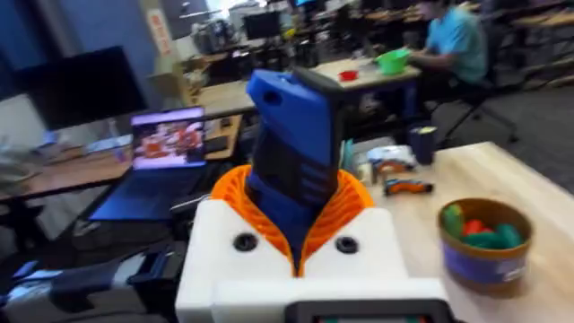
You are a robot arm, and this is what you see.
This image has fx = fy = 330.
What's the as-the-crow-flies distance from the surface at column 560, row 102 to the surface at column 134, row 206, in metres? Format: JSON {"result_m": 3.721}
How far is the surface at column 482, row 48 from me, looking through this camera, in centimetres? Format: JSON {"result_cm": 238.0}
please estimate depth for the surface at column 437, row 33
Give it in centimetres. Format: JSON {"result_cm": 257.3}
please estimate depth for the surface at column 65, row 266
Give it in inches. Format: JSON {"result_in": 59.6}
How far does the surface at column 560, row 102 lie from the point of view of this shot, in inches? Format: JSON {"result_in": 121.2}
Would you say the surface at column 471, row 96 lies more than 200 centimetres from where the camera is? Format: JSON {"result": true}
